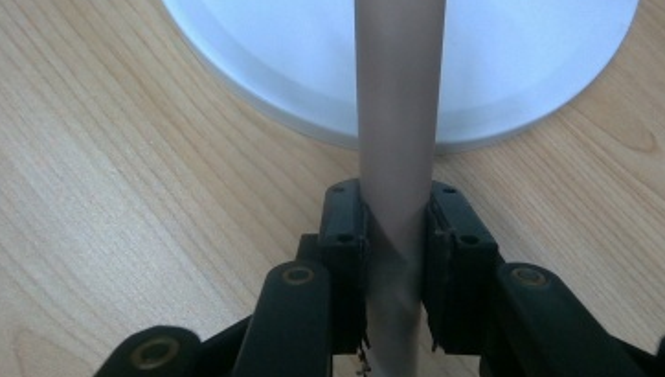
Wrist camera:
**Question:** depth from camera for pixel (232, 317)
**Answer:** 13.5 centimetres

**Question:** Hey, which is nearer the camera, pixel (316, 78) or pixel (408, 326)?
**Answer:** Pixel (408, 326)

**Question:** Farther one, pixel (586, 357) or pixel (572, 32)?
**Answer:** Pixel (572, 32)

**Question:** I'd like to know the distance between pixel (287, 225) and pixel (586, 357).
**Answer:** 10.5 centimetres

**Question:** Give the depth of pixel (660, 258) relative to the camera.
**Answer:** 14.8 centimetres

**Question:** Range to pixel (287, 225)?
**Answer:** 14.3 centimetres

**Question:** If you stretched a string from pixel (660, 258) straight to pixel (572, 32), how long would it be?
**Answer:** 9.6 centimetres

